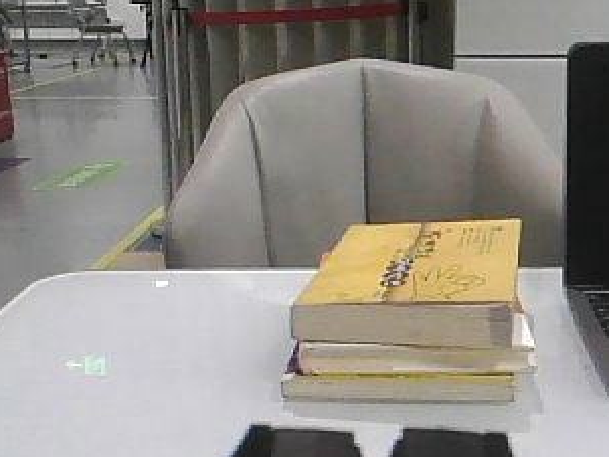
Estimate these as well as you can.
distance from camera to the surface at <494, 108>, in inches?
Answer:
About 44.6in.
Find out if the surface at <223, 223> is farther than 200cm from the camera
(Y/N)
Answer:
N.
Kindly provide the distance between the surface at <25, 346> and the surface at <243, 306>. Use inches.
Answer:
About 6.9in.
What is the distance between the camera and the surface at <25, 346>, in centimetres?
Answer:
About 76.2cm.
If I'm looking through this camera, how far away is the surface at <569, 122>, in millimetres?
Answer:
About 807mm.
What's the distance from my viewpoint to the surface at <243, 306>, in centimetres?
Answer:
About 83.3cm.
